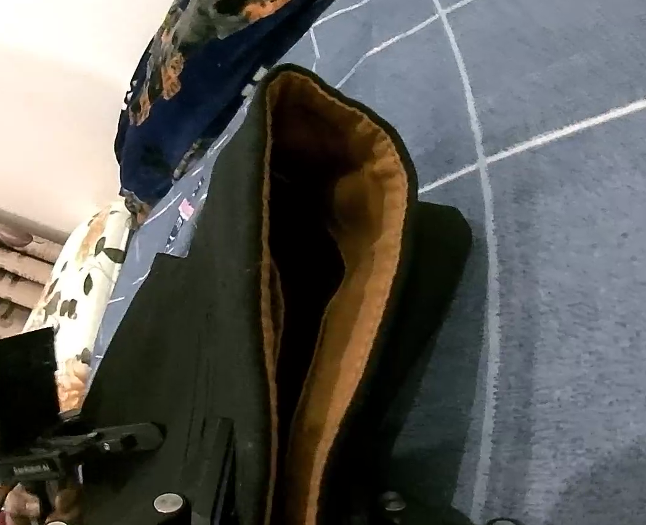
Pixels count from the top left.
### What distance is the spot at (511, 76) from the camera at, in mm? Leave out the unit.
127

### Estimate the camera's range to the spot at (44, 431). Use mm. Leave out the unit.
196

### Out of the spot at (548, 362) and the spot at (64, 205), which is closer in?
spot at (548, 362)

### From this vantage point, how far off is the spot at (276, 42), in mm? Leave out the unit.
355

